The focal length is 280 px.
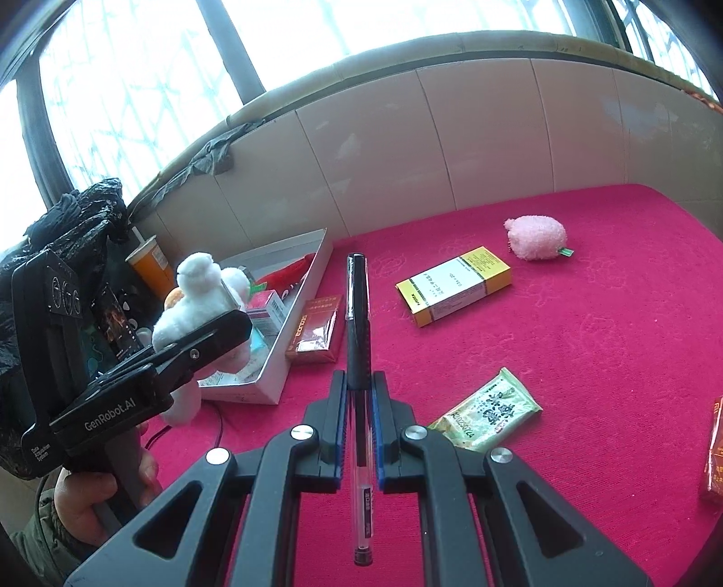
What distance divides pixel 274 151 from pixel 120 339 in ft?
1.513

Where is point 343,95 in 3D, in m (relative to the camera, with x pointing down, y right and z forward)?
(-0.324, -0.023, 0.337)

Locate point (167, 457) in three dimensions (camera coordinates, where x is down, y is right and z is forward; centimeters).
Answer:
(18.8, -23.8, 24.9)

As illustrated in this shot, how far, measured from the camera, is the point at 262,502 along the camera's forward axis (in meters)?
0.047

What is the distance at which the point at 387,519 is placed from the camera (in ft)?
0.500

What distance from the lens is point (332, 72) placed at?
329 mm

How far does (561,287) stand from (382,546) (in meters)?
0.291

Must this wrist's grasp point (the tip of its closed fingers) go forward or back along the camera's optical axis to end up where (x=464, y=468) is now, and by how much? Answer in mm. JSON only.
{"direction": "back", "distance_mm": 66}

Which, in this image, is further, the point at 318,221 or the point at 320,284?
the point at 318,221

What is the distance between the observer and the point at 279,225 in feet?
1.643

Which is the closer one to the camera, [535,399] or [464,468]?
[464,468]

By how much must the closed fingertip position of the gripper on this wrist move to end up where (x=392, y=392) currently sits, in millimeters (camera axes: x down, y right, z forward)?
(38, 28, 106)

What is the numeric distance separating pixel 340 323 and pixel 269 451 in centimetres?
24.8

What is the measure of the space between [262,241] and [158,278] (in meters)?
0.254

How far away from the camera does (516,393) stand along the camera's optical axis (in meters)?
0.175

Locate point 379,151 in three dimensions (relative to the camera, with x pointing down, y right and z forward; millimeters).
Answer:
(-248, 34, 395)

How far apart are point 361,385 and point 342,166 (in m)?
0.410

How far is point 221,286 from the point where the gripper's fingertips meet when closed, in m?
0.095

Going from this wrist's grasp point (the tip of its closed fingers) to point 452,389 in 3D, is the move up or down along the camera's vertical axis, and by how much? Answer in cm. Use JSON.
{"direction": "down", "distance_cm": 3.2}

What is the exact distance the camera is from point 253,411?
0.270 metres

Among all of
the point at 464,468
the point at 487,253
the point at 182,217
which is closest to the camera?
the point at 464,468

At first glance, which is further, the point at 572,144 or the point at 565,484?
the point at 572,144

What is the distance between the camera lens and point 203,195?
0.463m

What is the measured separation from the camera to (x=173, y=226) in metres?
0.514

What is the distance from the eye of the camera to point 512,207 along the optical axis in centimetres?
39.0

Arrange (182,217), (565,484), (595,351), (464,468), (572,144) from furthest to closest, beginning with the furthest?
(182,217)
(572,144)
(595,351)
(565,484)
(464,468)

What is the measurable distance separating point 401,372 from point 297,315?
0.142 m
